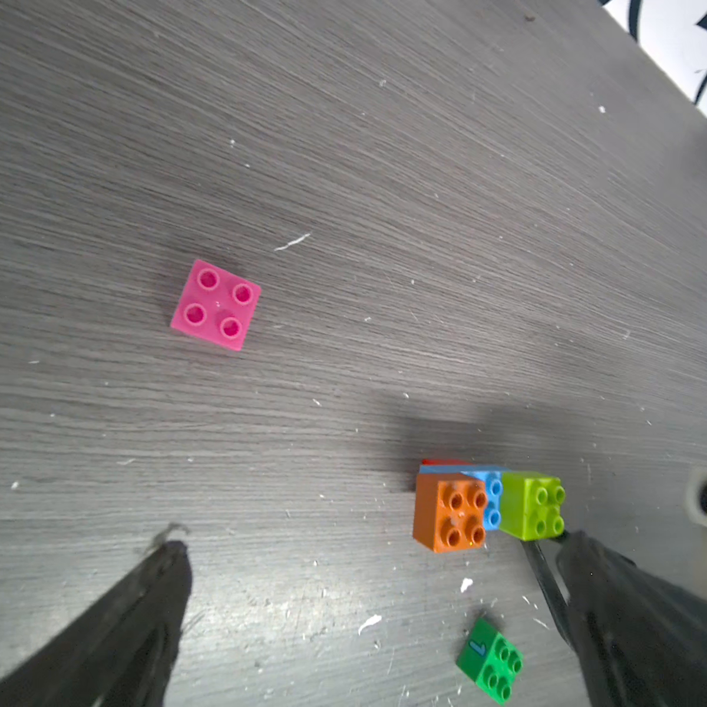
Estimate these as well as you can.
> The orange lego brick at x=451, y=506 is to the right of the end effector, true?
Yep.
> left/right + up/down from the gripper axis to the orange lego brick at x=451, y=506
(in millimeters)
40mm to the right; 73mm down.
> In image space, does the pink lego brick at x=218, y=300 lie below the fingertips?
Nope.
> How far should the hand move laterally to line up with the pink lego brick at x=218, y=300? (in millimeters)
72mm to the left.
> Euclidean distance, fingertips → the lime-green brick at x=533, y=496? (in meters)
0.169m.
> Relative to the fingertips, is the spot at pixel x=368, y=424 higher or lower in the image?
Higher.
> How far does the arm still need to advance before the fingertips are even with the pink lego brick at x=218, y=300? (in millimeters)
111mm.
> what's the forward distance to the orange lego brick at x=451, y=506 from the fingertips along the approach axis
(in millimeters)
81mm.
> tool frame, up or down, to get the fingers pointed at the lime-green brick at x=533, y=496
Down.
